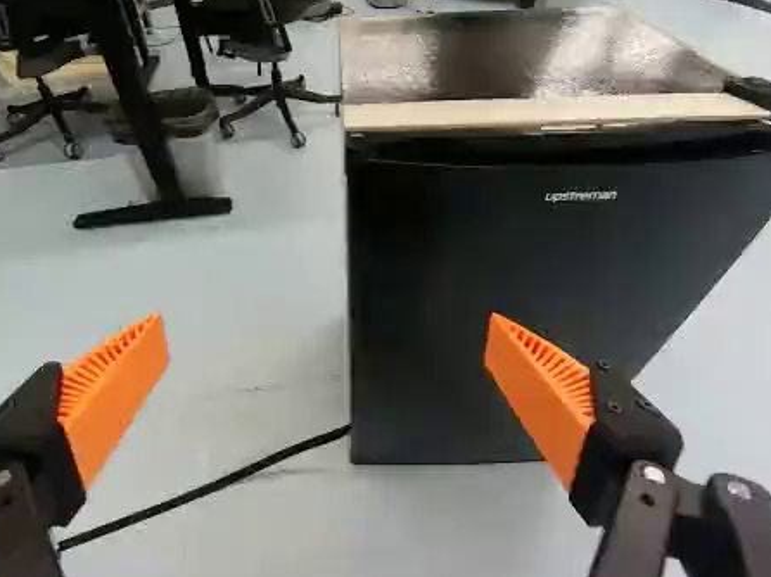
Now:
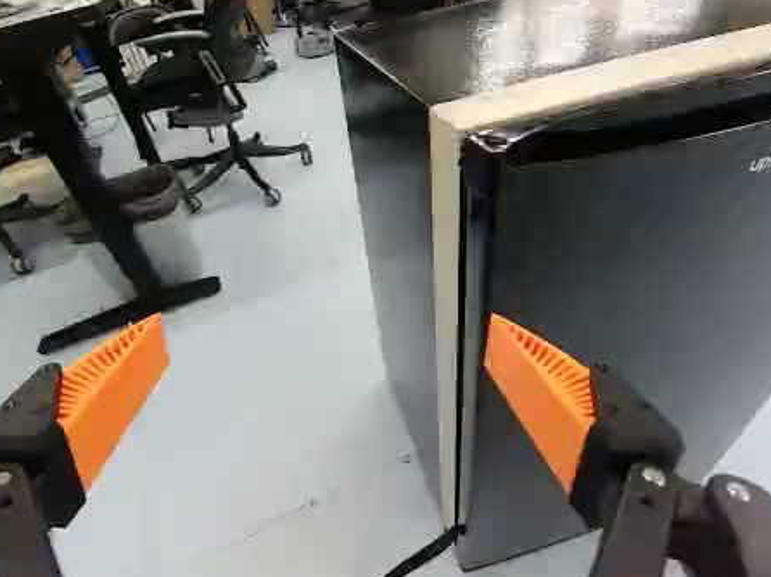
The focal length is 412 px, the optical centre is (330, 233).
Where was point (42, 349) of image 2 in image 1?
[76, 224]
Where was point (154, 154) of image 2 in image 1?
[203, 75]
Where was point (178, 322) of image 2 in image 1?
[190, 230]
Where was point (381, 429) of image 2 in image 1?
[325, 351]
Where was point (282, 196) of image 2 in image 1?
[307, 141]
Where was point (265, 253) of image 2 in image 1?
[277, 188]
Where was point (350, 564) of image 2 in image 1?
[268, 435]
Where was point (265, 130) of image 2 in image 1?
[309, 74]
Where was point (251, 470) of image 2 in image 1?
[215, 354]
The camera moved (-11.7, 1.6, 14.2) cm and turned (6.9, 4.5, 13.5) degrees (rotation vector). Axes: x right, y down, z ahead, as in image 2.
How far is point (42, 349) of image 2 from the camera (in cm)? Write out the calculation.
Same point in image 1: (76, 224)
Lens distortion: small
With the camera's turn undone = (76, 224) rotated by (-6.9, -4.5, -13.5) degrees = (37, 342)
Disparity in y = 342 − 349 = -7 px, too small to triangulate
Depth ≈ 120.6 cm
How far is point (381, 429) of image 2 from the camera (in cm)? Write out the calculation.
Same point in image 1: (325, 351)
Lens distortion: small
With the camera's turn undone = (325, 351) rotated by (-6.9, -4.5, -13.5) degrees = (327, 408)
Disparity in x = 327 − 381 = -54 px
Pixels from centre = 327 − 330 = -3 px
Depth = (focal length × move right − pixels from centre × move ahead) ÷ disparity = (412 × (-11.7) − (-3) × 14.2) ÷ (-54) = (-4820.4 − (-42.6)) ÷ (-54) = -4777.8 ÷ (-54) = 88.5 cm
